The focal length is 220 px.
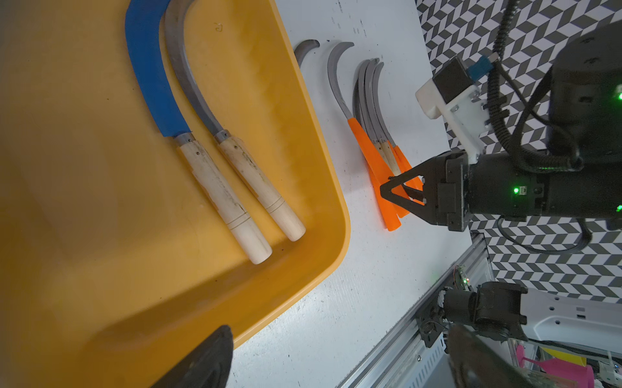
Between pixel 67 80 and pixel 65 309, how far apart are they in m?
0.165

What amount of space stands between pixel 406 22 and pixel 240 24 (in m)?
0.455

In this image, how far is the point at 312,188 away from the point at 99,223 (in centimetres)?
19.2

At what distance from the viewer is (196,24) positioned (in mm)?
231

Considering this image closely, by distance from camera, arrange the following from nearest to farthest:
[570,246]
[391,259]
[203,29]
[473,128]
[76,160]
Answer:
1. [76,160]
2. [473,128]
3. [203,29]
4. [391,259]
5. [570,246]

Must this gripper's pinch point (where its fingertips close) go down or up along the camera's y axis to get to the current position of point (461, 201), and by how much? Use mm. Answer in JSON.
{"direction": "up", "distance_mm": 52}

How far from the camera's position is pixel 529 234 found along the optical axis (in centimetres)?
55.9

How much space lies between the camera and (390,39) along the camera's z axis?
0.468m

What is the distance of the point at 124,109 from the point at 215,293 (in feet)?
0.585

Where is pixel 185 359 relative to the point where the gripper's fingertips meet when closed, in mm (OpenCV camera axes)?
(-47, -1, -21)

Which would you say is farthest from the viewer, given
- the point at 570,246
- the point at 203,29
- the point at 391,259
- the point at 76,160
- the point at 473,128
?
the point at 570,246

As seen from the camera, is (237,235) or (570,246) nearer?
(237,235)

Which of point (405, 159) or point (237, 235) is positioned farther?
point (405, 159)

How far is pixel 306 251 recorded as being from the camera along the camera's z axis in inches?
9.93

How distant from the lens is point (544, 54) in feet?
1.475

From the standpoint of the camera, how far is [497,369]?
0.062 meters

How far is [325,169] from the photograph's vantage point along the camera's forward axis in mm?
240

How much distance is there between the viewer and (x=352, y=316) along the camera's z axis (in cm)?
32.8

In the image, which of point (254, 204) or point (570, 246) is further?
point (570, 246)

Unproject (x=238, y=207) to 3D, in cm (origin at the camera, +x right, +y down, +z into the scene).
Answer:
(-8.4, 0.5, 21.4)

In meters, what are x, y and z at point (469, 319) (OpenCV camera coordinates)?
(0.257, 0.193, 0.385)

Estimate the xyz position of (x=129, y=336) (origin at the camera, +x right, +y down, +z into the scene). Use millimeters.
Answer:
(-159, 102, 177)

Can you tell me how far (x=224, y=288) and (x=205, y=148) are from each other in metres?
0.137

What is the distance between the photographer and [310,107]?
0.228 m

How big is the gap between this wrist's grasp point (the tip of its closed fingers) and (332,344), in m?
0.246

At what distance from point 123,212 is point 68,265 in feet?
0.155

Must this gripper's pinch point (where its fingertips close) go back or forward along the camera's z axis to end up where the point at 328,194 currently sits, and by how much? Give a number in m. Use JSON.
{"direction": "forward", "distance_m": 0.153}
